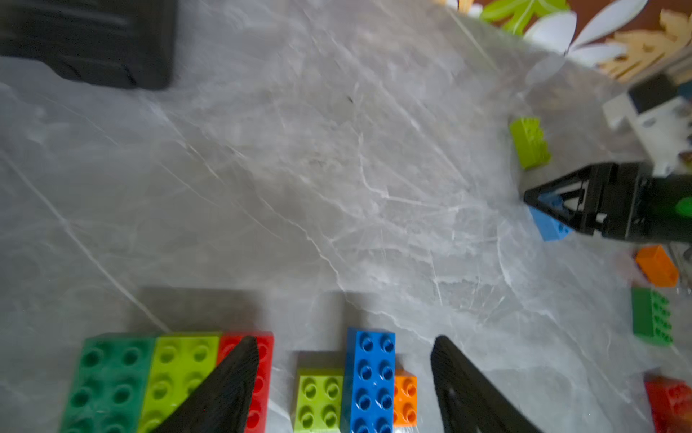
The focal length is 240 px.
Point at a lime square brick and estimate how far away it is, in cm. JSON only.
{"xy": [320, 384], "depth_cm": 17.3}
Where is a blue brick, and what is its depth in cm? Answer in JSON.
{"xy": [368, 372], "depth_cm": 16.7}
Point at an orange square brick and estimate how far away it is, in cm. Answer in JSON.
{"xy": [404, 379], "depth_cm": 19.4}
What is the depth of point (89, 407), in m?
0.12
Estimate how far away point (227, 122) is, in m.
0.21
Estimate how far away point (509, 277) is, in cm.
28.0
